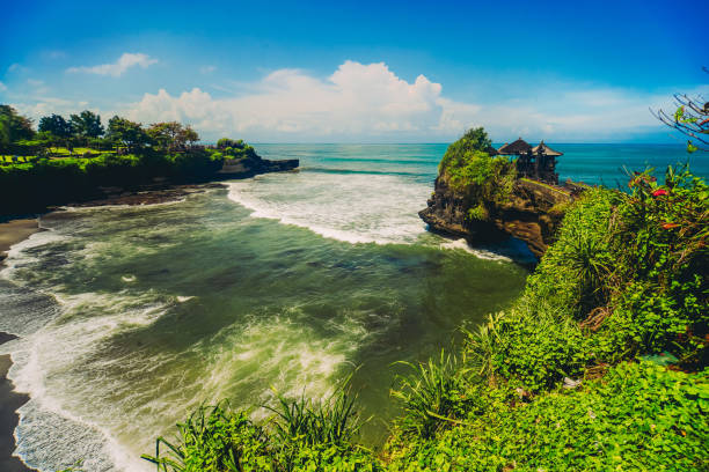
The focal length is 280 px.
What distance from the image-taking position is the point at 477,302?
16.0 metres

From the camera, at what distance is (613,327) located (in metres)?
7.38

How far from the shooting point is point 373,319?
47.5ft

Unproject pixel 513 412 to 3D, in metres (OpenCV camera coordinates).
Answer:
(3.42, 3.80, 5.91)

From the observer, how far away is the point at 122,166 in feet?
153

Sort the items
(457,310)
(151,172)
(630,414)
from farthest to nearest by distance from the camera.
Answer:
1. (151,172)
2. (457,310)
3. (630,414)

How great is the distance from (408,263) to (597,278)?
12.4m

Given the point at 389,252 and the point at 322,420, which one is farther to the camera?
the point at 389,252

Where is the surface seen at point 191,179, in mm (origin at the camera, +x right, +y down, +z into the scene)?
(-36617, -12640, 61906)

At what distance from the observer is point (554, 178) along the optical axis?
25797 mm

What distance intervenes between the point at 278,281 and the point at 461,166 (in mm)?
19987

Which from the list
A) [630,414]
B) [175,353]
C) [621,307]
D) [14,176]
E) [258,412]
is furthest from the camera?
[14,176]

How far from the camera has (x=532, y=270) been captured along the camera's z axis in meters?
19.7

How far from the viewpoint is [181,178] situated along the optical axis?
59.5 m

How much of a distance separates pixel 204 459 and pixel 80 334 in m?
12.2

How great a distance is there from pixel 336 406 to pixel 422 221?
27540mm

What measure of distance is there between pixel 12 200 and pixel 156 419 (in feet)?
145

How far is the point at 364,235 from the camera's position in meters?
26.9

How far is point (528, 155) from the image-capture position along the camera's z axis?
28.5 meters

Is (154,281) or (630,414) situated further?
(154,281)

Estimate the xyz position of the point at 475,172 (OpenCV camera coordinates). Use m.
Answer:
(9.89, -5.16, 22.48)

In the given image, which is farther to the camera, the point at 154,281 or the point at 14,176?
the point at 14,176

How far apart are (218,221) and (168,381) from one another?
79.3 feet
